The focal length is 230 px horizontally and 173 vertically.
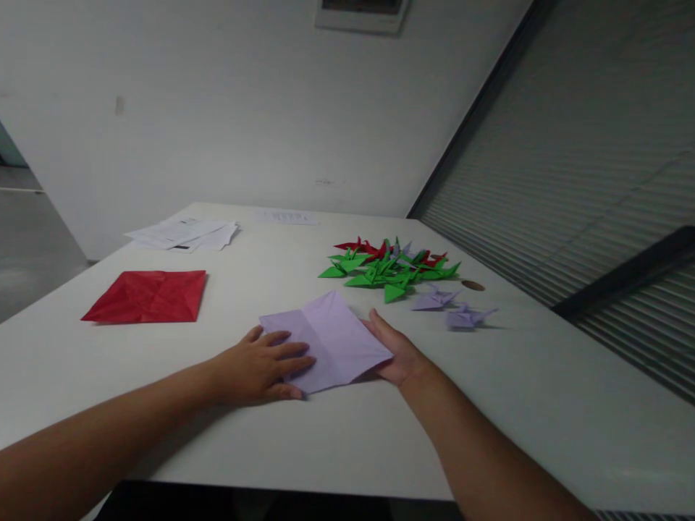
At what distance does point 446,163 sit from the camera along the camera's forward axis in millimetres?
1173

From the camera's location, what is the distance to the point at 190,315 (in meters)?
0.387

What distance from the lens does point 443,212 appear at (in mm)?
1150

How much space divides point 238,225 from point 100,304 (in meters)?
0.543

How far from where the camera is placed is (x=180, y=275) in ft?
1.533

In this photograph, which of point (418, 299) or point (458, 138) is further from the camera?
point (458, 138)

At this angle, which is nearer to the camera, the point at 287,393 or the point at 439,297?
the point at 287,393

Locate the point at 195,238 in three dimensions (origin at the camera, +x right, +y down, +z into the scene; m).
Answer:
(-0.486, -0.096, 0.644)

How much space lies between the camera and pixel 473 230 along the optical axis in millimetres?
1032

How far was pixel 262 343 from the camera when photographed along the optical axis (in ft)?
1.179

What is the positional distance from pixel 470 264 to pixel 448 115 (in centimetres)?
86.5

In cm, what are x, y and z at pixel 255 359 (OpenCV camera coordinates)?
(-13.5, 19.8, 32.0)

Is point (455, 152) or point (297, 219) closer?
point (297, 219)

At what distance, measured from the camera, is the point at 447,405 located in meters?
0.327

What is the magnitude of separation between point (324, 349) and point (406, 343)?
133 mm

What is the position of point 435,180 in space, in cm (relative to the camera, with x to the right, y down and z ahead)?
(37.8, -48.2, 121.3)

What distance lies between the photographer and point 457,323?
57.0cm

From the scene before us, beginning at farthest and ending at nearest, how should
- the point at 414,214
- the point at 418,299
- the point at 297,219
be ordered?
the point at 414,214, the point at 297,219, the point at 418,299

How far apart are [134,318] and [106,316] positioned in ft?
0.160

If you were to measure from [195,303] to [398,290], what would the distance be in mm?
470

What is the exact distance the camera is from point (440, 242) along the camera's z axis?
41.58 inches

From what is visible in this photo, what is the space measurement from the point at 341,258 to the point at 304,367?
406mm

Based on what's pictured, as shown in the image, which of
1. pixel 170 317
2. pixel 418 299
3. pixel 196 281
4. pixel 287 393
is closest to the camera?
pixel 287 393
